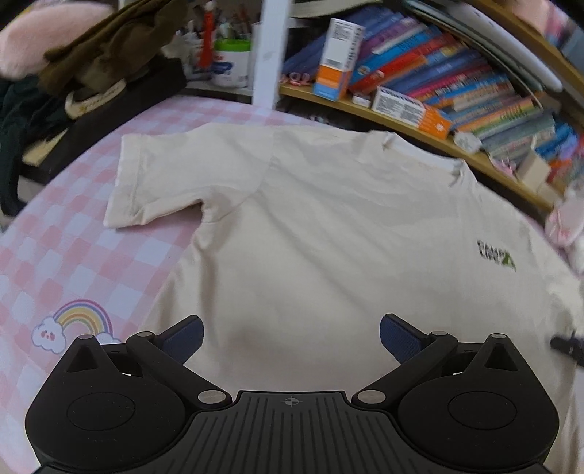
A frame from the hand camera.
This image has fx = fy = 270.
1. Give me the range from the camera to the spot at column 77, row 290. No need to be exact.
approx. 7 in
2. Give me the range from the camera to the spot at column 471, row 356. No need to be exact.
approx. 3 in
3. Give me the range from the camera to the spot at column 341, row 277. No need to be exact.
approx. 9 in
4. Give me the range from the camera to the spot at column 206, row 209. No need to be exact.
approx. 8 in
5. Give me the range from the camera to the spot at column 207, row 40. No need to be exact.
approx. 15 in
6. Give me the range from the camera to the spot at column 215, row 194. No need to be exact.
approx. 9 in
